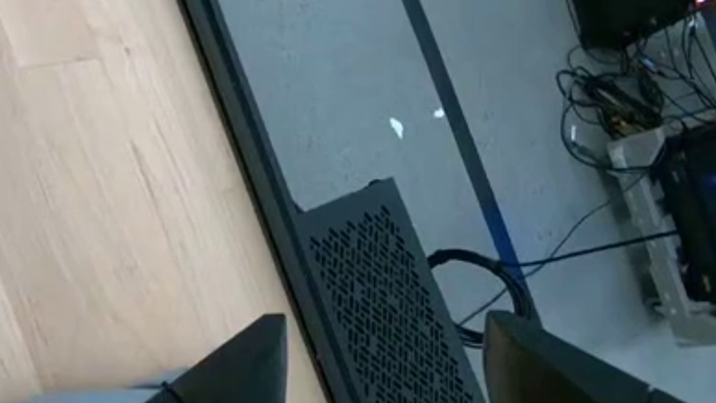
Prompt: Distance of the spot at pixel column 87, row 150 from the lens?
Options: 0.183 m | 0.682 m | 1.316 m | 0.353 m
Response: 0.353 m

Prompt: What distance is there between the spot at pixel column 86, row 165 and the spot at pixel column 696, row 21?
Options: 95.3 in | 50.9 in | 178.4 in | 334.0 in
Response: 95.3 in

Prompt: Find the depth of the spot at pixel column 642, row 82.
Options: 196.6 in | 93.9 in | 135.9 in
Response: 93.9 in

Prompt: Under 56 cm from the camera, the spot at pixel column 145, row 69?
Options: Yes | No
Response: Yes

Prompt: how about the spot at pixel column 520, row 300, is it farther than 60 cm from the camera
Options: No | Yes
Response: Yes

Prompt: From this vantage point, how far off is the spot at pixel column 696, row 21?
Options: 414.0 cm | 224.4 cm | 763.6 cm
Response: 224.4 cm

